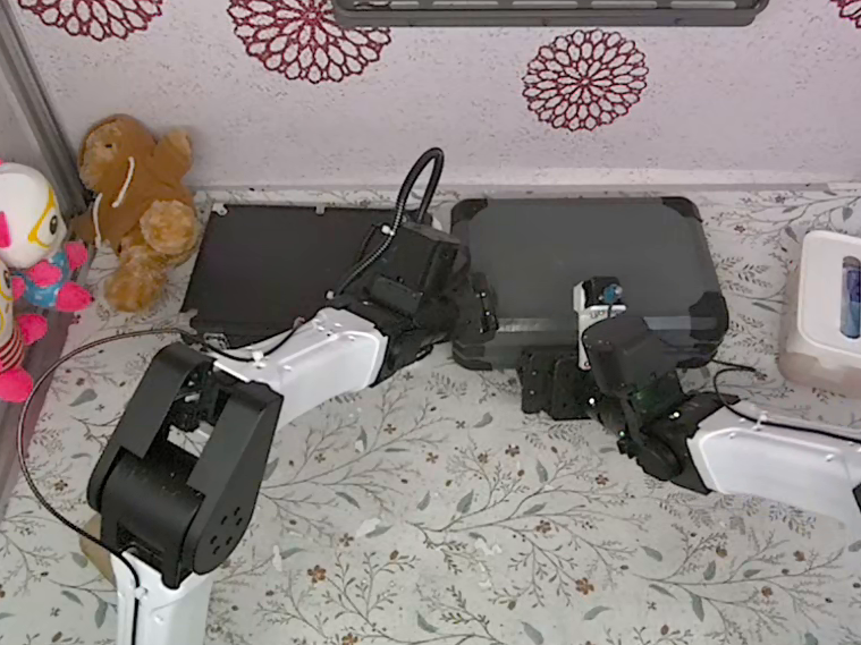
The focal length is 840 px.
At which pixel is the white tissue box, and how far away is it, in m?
(850, 327), 1.010 m
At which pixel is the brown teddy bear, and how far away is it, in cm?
(137, 204), 112.0 cm
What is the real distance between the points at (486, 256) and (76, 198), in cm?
63.6
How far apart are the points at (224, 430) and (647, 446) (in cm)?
35.8
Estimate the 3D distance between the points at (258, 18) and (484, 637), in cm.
77.3
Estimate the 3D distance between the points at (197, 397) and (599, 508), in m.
0.519
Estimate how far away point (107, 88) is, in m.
1.136
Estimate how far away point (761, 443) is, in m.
0.613
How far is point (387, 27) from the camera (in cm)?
108.0
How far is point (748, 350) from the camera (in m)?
1.064
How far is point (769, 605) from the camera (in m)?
0.865
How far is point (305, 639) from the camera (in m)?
0.842
